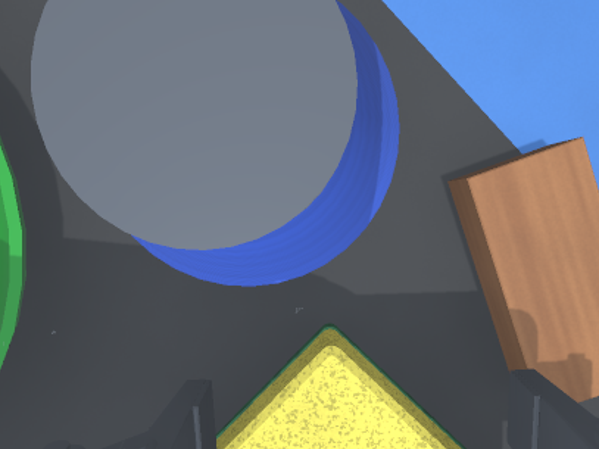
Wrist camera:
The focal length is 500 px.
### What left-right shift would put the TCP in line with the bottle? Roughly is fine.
21 mm to the left to line up with the bottle.

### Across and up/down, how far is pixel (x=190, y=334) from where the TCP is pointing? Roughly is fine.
50 mm to the left and 13 mm up should do it.

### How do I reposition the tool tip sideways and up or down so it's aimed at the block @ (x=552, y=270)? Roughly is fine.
The offset is 49 mm to the right and 37 mm up.

